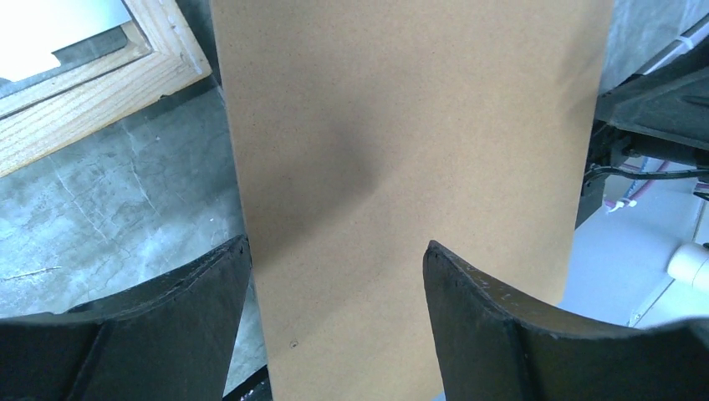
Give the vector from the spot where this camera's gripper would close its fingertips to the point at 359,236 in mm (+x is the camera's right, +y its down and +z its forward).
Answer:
(10, 2, 54)

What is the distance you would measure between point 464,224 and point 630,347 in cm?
21.5

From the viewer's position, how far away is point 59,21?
0.124 metres

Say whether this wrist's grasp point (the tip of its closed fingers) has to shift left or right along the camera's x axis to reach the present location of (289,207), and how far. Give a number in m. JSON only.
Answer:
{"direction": "left", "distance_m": 0.025}

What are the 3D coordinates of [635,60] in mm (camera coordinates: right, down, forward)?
(275, -139, 348)

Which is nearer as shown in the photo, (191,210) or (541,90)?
(191,210)

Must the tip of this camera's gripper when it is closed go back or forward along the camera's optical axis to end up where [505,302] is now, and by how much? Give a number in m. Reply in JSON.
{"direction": "back", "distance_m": 0.066}

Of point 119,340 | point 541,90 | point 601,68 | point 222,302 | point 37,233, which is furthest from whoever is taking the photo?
point 601,68

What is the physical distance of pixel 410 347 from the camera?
0.848ft

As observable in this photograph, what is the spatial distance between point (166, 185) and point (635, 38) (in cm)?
41.4

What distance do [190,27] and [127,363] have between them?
0.129 metres

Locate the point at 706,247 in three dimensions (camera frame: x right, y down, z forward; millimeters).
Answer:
(642, 82, 650)

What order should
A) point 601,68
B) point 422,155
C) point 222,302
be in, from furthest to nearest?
point 601,68 → point 422,155 → point 222,302

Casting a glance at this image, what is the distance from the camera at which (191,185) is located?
16.7 cm

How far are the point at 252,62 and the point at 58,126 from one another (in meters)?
0.071

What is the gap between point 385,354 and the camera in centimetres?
24.6

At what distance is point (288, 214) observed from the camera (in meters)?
0.175

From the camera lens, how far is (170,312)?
0.081 m

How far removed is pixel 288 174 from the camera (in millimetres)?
169

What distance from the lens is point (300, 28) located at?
0.152 meters

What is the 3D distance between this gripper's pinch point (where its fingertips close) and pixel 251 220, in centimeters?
4.5

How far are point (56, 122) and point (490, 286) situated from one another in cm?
14.4

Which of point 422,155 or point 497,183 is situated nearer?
point 422,155

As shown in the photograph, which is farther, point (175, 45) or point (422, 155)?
point (422, 155)

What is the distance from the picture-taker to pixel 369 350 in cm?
23.5

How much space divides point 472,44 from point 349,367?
210 mm

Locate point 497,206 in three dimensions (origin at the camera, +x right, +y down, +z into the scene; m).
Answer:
(0.108, 0.003, 0.270)
